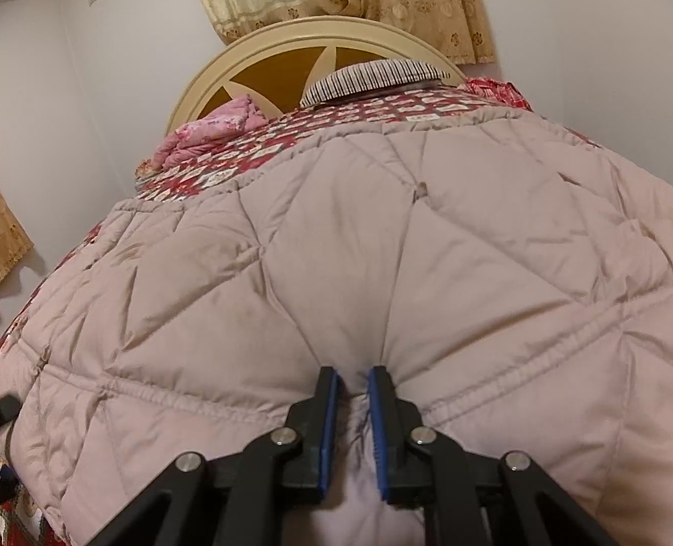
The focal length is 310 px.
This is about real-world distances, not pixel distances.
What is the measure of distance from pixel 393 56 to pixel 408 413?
156.5cm

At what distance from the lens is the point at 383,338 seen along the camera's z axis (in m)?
0.119

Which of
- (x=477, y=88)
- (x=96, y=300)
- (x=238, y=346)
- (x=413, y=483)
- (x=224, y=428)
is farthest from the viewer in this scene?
(x=477, y=88)

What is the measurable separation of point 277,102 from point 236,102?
211 mm

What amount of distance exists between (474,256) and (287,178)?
13.1 centimetres

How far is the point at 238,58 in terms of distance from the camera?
4.190ft

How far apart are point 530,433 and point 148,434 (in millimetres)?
143

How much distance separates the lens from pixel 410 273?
12.5 centimetres

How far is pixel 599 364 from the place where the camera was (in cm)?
7.6

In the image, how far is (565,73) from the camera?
1085 millimetres

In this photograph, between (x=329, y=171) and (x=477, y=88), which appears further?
(x=477, y=88)

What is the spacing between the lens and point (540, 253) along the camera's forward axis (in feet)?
0.367

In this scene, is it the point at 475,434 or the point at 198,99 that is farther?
the point at 198,99

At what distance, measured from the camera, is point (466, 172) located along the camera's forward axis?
0.153m

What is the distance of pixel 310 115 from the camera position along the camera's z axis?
106.4cm

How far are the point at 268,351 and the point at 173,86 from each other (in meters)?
1.914

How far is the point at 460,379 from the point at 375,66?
1.332 metres

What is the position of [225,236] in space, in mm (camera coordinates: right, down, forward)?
(-67, -23, 181)

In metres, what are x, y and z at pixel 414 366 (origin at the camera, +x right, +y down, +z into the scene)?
(0.028, 0.033, 0.105)

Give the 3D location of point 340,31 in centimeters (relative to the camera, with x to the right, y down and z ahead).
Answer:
(0.3, -116.8, 116.9)

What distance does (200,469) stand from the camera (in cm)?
5.9

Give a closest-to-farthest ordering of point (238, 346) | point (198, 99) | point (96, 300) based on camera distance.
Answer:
point (238, 346), point (96, 300), point (198, 99)

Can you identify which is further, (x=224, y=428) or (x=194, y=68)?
(x=194, y=68)
